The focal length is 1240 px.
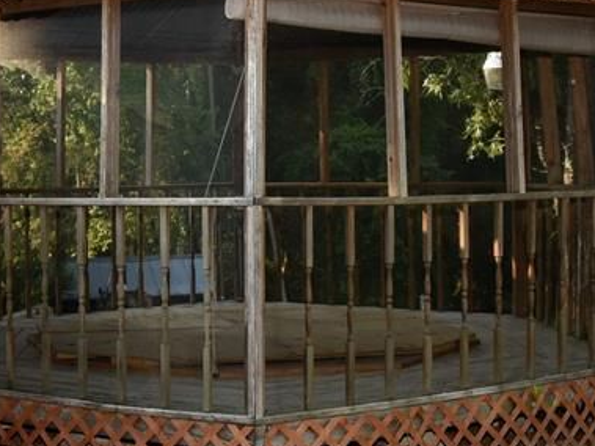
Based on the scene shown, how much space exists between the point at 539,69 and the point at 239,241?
8.18 ft

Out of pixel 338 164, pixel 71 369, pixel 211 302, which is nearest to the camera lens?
pixel 211 302

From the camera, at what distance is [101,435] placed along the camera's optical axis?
6953mm

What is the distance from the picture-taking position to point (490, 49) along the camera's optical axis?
7.73m

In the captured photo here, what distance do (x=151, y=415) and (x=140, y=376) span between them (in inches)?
38.5

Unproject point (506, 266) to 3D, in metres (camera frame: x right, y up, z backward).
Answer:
(1.78, -0.37, -10.74)

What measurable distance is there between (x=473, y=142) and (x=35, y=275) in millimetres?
3708

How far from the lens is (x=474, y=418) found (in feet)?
22.6

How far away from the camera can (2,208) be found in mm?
6969

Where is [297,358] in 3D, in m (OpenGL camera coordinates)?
(0.00, -0.81, -7.39)

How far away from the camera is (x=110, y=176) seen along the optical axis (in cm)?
656

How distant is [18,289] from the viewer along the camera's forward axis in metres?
10.0

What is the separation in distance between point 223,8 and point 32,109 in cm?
214

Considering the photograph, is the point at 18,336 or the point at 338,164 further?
the point at 338,164

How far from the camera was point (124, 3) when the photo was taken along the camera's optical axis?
670cm

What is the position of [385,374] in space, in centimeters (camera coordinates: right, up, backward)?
(48, -83, -683)

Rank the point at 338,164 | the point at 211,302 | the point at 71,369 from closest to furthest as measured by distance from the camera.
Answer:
the point at 211,302, the point at 71,369, the point at 338,164

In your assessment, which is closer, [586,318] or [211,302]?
[211,302]

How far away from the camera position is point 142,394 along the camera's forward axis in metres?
6.71

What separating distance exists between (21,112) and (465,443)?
3458mm

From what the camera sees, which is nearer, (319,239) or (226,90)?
(226,90)

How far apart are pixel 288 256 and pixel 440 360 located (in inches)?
122

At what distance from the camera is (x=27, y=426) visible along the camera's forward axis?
271 inches
